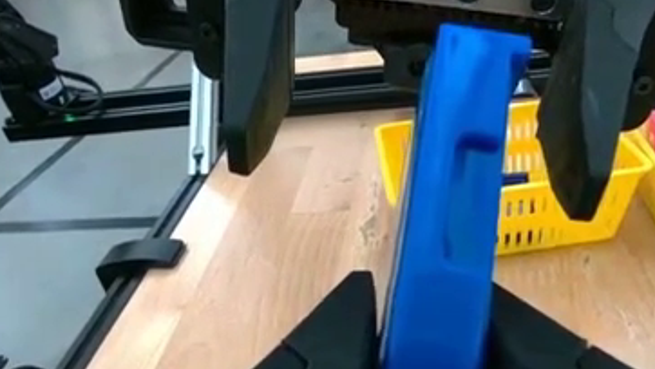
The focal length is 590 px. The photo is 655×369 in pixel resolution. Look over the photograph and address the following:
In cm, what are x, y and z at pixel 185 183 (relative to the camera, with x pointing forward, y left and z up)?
(51.7, 12.2, 0.1)

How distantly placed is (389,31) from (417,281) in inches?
4.34

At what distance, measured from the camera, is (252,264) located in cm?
39.8

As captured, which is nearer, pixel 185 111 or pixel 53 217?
pixel 185 111

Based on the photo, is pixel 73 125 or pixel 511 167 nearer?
pixel 511 167

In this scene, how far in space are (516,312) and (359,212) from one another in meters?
0.35

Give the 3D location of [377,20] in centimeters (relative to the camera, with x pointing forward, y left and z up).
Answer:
(17.0, -1.5, 4.7)

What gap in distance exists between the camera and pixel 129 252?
16.67 inches

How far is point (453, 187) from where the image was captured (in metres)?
0.08

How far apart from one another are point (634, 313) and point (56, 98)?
603mm

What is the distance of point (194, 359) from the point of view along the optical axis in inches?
13.01

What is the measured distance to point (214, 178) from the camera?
1.701 ft

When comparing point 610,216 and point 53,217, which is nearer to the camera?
point 610,216

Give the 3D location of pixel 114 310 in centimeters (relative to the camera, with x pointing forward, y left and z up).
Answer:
(38.0, 13.5, -8.1)

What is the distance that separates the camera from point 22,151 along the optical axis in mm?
2787

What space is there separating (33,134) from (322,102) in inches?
12.80

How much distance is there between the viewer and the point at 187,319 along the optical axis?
36.1cm

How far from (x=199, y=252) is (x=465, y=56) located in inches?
14.06

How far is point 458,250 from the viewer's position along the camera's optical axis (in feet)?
0.26

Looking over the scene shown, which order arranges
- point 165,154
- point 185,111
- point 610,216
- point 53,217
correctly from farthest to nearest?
point 165,154 → point 53,217 → point 185,111 → point 610,216

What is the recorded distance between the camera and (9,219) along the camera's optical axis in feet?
7.31

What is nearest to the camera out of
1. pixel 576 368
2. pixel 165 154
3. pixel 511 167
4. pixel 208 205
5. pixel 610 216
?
pixel 576 368
